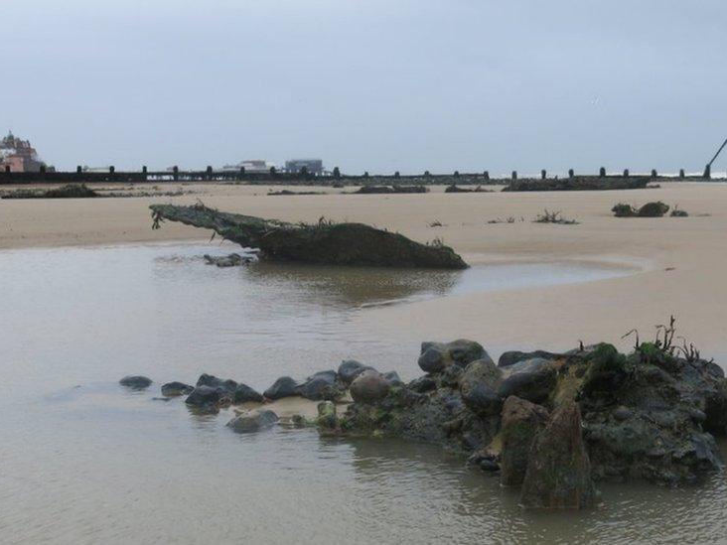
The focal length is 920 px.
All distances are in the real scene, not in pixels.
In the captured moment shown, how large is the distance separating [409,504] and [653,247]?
9219 millimetres

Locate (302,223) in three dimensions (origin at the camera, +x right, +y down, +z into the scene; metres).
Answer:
(-0.76, -0.61, 11.48)

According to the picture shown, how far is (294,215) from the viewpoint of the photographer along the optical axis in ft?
62.2

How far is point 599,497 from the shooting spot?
10.8 feet

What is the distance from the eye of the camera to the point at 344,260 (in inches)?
434

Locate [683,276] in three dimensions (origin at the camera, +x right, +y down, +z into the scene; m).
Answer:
(3.02, 0.04, 8.61)

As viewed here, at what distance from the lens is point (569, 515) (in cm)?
313

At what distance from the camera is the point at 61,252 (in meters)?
12.7

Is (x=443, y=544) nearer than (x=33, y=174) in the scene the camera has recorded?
Yes

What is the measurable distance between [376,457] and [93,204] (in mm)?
20421

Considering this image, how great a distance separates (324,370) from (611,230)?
33.9 ft

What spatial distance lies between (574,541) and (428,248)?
768 centimetres

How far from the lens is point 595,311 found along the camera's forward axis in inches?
270

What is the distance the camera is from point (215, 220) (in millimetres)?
12264

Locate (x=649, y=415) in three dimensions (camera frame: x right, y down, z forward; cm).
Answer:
(116, 58, 372)

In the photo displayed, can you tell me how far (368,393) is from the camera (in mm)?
4235

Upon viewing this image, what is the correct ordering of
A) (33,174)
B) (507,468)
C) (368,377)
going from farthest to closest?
1. (33,174)
2. (368,377)
3. (507,468)

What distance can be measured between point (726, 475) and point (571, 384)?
69 cm

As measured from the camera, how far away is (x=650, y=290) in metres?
7.79

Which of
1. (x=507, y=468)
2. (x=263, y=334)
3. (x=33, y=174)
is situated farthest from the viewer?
(x=33, y=174)

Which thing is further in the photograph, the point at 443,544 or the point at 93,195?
the point at 93,195

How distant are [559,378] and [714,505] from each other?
2.94 ft

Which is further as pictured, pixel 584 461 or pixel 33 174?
pixel 33 174
